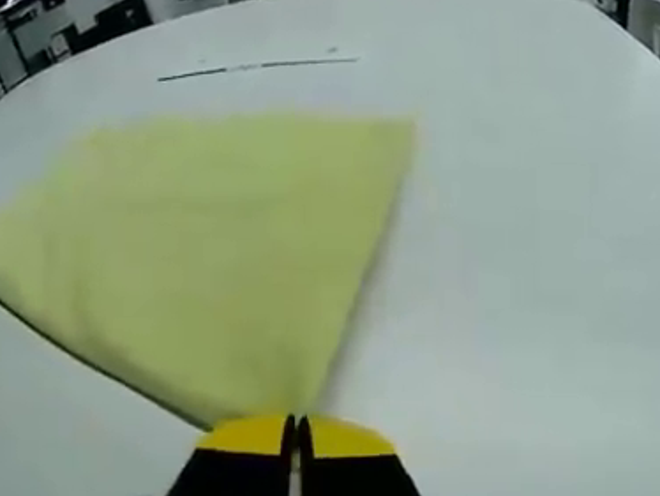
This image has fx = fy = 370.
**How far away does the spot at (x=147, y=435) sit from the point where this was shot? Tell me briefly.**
The spot at (x=147, y=435) has a depth from the camera of 12.6 cm.

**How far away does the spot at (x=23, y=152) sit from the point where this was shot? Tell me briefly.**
The spot at (x=23, y=152) has a depth from the camera of 40.8 cm.

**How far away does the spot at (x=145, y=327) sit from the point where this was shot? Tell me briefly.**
The spot at (x=145, y=327) has a depth from the camera of 15.3 cm.

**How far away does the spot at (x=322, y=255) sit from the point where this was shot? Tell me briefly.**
The spot at (x=322, y=255) has a depth from the camera of 17.0 cm.

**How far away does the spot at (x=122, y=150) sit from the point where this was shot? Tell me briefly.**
The spot at (x=122, y=150) has a depth from the camera of 29.0 cm.

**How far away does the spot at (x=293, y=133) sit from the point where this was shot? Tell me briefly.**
The spot at (x=293, y=133) has a depth from the camera of 24.6 cm.

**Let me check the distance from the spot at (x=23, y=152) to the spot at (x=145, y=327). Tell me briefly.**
A string stretched from the spot at (x=23, y=152) to the spot at (x=145, y=327) would measure 48.8 cm.

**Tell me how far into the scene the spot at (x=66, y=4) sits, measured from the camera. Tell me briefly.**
The distance between the lens and the spot at (x=66, y=4) is 210.0 cm.

